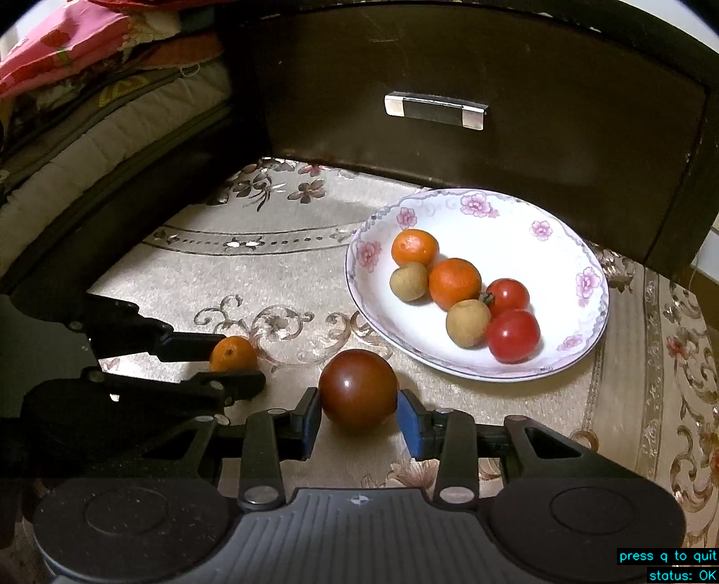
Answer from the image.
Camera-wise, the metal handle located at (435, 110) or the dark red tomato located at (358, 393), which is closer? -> The dark red tomato
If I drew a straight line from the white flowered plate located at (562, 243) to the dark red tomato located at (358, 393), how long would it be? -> 202 millimeters
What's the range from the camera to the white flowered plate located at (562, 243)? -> 222 millimeters
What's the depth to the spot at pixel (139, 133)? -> 268 millimeters
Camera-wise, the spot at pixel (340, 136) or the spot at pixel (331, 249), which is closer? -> The spot at pixel (331, 249)
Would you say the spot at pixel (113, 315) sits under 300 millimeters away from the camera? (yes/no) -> Yes
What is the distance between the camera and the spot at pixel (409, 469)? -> 160 millimeters
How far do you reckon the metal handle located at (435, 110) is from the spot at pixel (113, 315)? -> 277 millimeters
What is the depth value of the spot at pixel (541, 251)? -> 235 millimeters
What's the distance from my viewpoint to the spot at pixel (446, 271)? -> 203 millimeters
